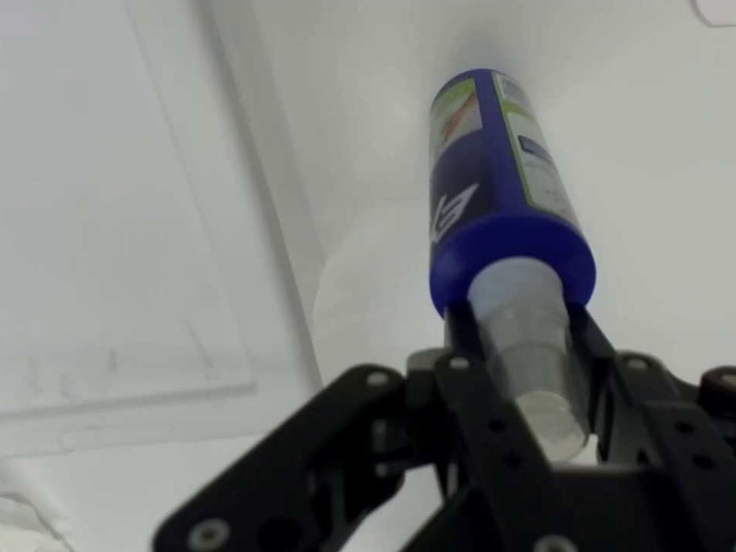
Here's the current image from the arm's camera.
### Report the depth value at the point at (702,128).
roughly 27.5 cm

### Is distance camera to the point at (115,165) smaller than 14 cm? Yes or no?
no

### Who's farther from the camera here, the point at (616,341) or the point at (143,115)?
the point at (616,341)

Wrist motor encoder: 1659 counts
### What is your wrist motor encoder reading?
My wrist motor encoder reads 1659 counts.

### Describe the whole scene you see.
A blue bottle with a clear cap and a printed label lies on a smooth white surface. Black gripper fingers reach in from the bottom of the view, on either side of the cap. To the left is a pale panel-like shape with raised edges.

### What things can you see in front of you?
A bottle, gripper fingers and pale surfaces

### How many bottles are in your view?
One

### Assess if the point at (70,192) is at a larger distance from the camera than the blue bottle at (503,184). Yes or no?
yes

